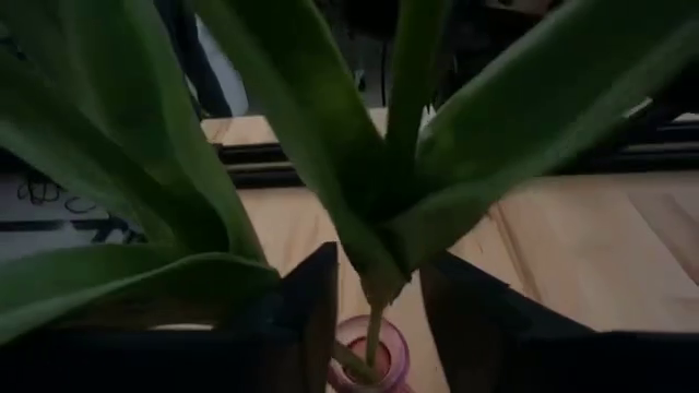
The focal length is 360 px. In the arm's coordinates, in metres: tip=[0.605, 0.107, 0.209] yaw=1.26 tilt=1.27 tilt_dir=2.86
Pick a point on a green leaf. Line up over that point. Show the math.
Green leaf: at (55, 282)
Spot straight below the gripper: (384, 261)
Gap right in the image ≈ -0.068 m
Gap up in the image ≈ -0.028 m
Image right, in the arm's axes = (cos(yaw), sin(yaw)) = (cos(1.26), sin(1.26)) = (0.306, 0.952)
Image up, in the arm's axes = (-sin(yaw), cos(yaw)) = (-0.952, 0.306)
Move = gap right × image right + gap up × image up = -0.068 × (0.306, 0.952) + (-0.028) × (-0.952, 0.306) = (0.006, -0.073) m
Target = tip + move = (0.605, 0.107) + (0.006, -0.073) = (0.611, 0.034) m
Distance to move = √(0.006² + (-0.073)²) = 0.073 m
Lined up to begin with (within 0.02 m)? 0.073 ≥ 0.02, so no
